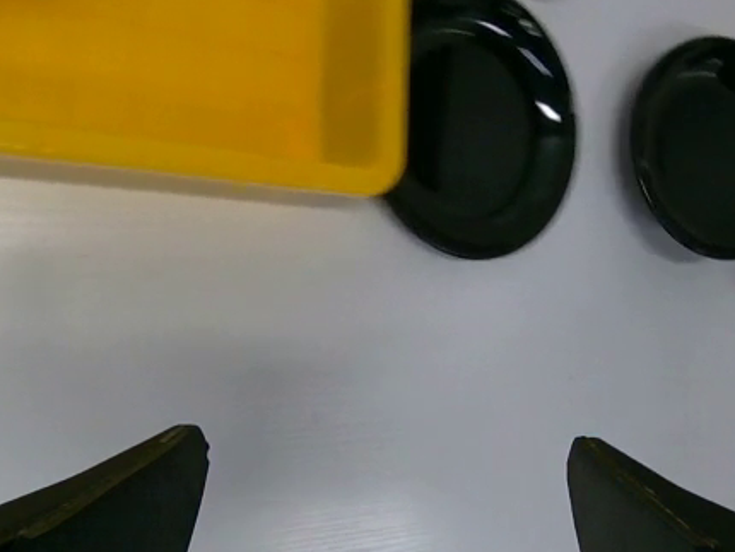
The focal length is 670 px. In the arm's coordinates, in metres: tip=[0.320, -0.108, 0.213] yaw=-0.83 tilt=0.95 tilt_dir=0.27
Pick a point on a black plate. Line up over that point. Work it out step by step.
Black plate: pixel (720, 129)
Spot straight below the gripper: (177, 378)
Gap right in the image ~ 0.374 m
Gap up in the image ~ 0.167 m
Image right, in the arm's axes = (cos(yaw), sin(yaw)) = (cos(-0.83), sin(-0.83)) = (0.675, -0.738)
Image up, in the arm's axes = (-sin(yaw), cos(yaw)) = (0.738, 0.675)
Move = gap right * image right + gap up * image up = 0.374 * (0.675, -0.738) + 0.167 * (0.738, 0.675) = (0.376, -0.163) m
New position = tip + move = (0.320, -0.108) + (0.376, -0.163) = (0.696, -0.271) m
Distance to move = sqrt(0.376**2 + (-0.163)**2) = 0.410 m
Already lined up (within 0.02 m)? 0.410 >= 0.02, so no
